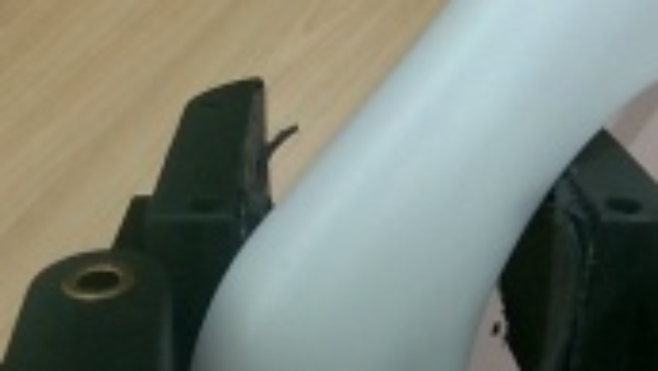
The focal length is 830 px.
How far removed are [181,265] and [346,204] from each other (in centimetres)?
1.8

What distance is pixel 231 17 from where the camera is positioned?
40.2 centimetres

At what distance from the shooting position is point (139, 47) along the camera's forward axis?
39.9 centimetres

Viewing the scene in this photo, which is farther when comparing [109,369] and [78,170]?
[78,170]

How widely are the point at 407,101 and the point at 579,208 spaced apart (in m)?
0.021

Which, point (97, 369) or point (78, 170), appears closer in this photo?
point (97, 369)

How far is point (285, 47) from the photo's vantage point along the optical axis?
0.390m

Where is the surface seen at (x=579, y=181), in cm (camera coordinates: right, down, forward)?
(2.7, 0.0, 8.9)

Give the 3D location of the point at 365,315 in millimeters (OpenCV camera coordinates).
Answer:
(3, 12, 80)

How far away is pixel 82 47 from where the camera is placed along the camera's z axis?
0.402 meters

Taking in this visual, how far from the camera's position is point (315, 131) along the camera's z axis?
0.368 metres

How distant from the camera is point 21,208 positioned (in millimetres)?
363

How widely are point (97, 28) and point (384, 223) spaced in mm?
355

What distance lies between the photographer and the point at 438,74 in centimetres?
8.7

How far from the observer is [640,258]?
8.4 centimetres

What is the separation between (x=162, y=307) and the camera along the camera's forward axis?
0.075 metres

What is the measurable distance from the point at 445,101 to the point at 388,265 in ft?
0.060

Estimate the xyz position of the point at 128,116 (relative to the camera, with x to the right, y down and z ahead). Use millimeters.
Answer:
(-92, -32, 380)

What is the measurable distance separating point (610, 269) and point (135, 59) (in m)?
0.341
